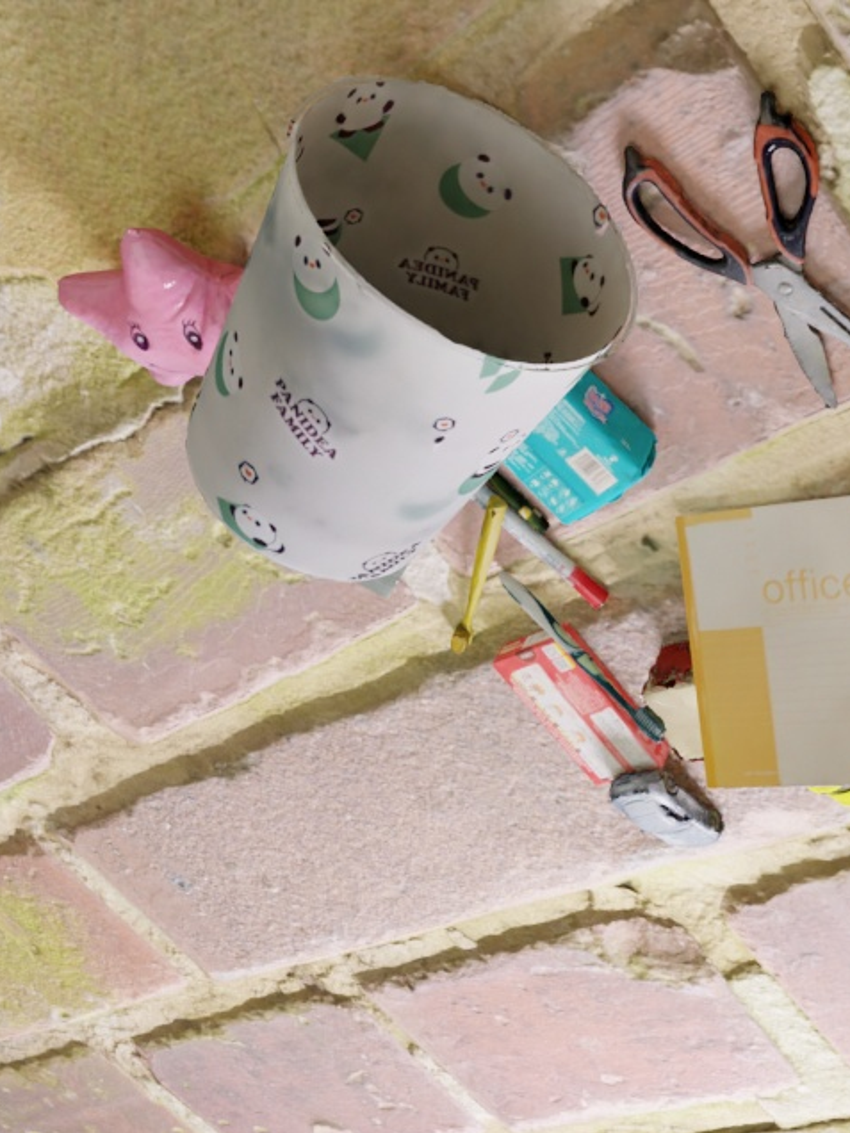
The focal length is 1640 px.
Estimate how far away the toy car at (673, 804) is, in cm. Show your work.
Edges: (620, 774), (711, 843)
Physical span ≈ 9.7 cm
Span in pixels = √((711 − 620)² + (843 − 774)²) = 114 px
Depth = focal length × physical span ÷ span in pixels = 1640 × 9.7 ÷ 114 = 139.5 cm
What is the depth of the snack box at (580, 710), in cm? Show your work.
Edges: (510, 643), (643, 771)
Physical span ≈ 15.4 cm
Span in pixels = √((643 − 510)² + (771 − 643)²) = 185 px
Depth = focal length × physical span ÷ span in pixels = 1640 × 15.4 ÷ 185 = 136.5 cm
